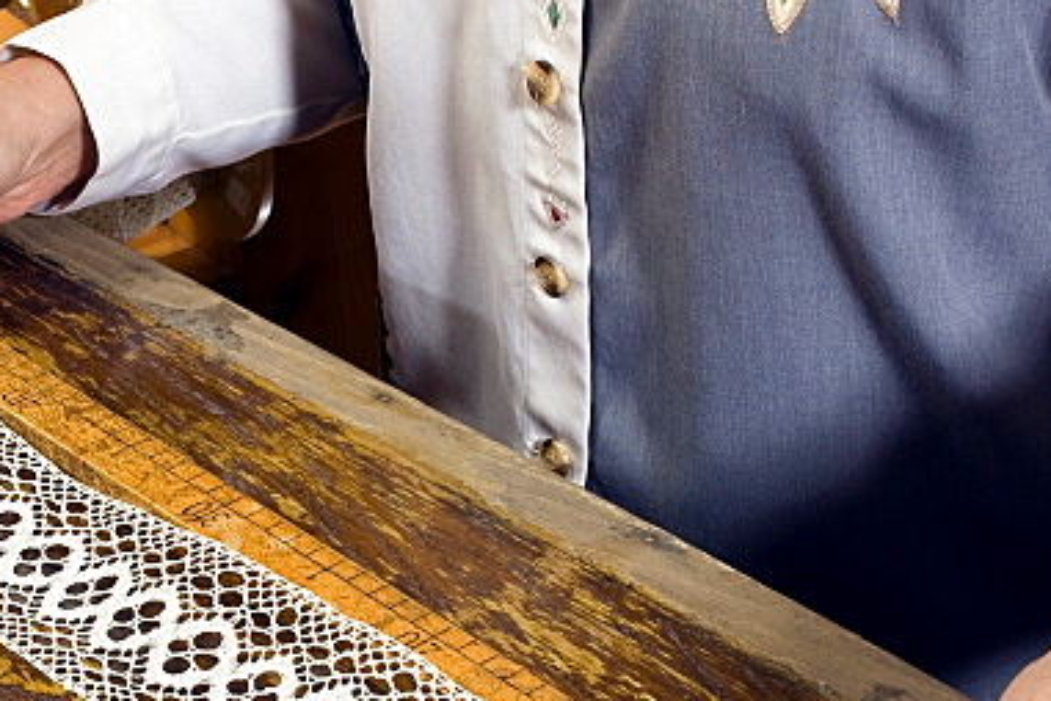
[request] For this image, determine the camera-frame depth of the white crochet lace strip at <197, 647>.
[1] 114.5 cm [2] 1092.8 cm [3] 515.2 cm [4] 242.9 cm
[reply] 1
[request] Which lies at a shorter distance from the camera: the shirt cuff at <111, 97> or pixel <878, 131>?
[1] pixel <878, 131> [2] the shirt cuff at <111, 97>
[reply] 1
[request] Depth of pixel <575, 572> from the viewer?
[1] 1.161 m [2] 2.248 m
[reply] 1
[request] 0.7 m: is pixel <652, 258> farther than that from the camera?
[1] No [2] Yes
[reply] 2
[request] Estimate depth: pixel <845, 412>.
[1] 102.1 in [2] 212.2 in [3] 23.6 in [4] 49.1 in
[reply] 4
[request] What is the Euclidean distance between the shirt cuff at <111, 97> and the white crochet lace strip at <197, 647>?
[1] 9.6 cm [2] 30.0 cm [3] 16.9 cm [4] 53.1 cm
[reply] 2
